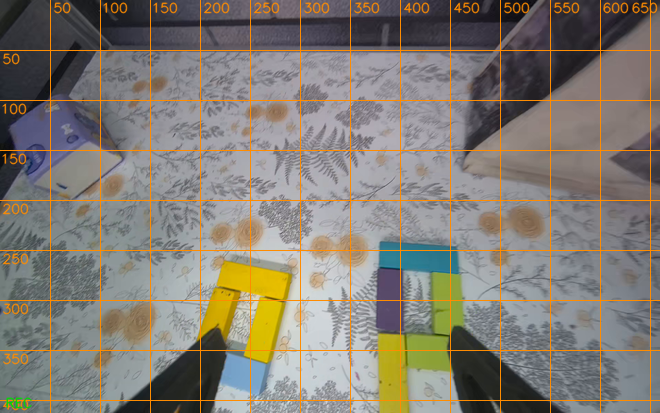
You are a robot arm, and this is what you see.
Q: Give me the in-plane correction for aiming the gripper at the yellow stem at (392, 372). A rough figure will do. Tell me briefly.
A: 61 millimeters to the right and 161 millimeters down should do it.
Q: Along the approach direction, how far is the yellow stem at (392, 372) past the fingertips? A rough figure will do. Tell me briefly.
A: About 81 millimeters along the axis.
